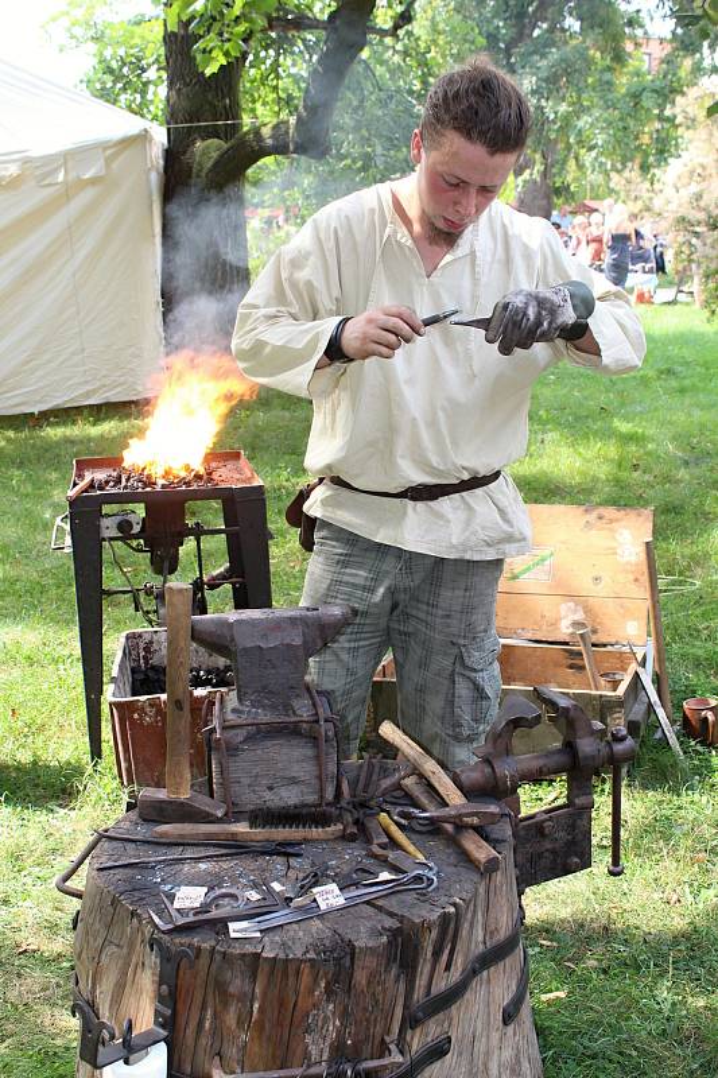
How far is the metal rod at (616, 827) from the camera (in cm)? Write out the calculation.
Edges: (616, 764), (615, 877)
Real size ≈ 23.3 cm
Size in the image = √((616 - 615)² + (877 - 764)²) = 113 px
Focal length ≈ 1150 px
Depth = focal length · real size / size in the image = 1150 · 23.3 / 113 = 237.1 cm
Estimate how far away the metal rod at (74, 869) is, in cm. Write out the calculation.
Edges: (96, 832), (74, 899)
Real size ≈ 13.3 cm
Size in the image = √((96 - 74)² + (899 - 832)²) = 71 px
Depth = focal length · real size / size in the image = 1150 · 13.3 / 71 = 215.4 cm
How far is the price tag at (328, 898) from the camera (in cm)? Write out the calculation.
Edges: (314, 901), (342, 894)
Real size ≈ 4.8 cm
Size in the image = √((342 - 314)² + (901 - 894)²) = 29 px
Depth = focal length · real size / size in the image = 1150 · 4.8 / 29 = 190.3 cm
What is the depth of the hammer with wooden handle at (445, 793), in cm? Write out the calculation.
Edges: (390, 721), (492, 871)
Real size ≈ 35.4 cm
Size in the image = √((492 - 390)² + (871 - 721)²) = 181 px
Depth = focal length · real size / size in the image = 1150 · 35.4 / 181 = 224.9 cm
